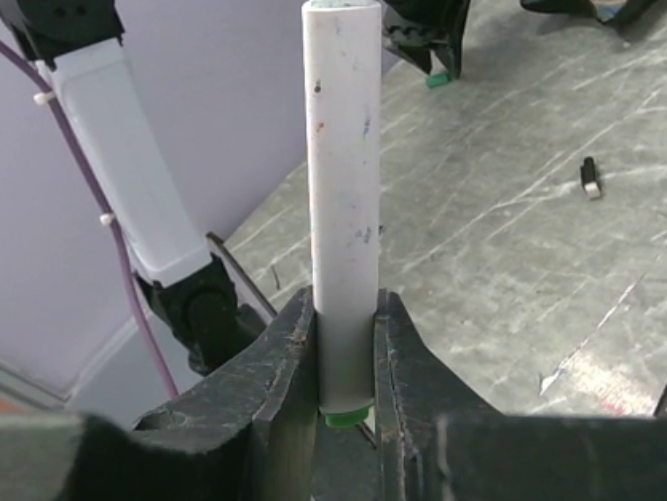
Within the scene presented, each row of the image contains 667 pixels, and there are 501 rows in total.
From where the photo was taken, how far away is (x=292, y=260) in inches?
28.37

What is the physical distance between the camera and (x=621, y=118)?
537mm

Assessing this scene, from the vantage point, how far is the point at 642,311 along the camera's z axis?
1.380 ft

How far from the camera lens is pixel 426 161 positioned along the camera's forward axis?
2.214ft

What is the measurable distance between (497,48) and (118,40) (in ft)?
1.47

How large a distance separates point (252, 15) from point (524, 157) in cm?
39.9

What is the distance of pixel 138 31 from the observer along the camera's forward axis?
728mm

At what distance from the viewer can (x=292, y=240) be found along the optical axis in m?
0.75

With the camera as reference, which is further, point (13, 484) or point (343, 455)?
point (343, 455)

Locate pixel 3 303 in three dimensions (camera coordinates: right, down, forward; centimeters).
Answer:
(-39.6, 6.4, 77.7)

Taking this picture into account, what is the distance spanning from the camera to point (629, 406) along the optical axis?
0.39 m

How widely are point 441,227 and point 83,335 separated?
19.96 inches

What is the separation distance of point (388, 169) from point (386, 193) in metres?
0.04

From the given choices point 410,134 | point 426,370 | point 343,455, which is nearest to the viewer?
point 426,370

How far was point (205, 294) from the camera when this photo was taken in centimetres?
53.8

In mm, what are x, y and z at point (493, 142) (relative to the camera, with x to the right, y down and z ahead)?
(163, -109, 625)

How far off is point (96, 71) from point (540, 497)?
484 mm

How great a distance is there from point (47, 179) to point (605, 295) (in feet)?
2.04

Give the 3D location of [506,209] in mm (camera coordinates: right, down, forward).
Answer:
(157, -37, 559)

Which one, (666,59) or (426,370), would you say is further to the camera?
(666,59)

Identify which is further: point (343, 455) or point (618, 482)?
point (343, 455)

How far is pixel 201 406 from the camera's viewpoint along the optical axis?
0.265 feet

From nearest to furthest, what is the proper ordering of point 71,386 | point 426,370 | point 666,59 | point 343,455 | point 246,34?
point 426,370 → point 343,455 → point 666,59 → point 246,34 → point 71,386
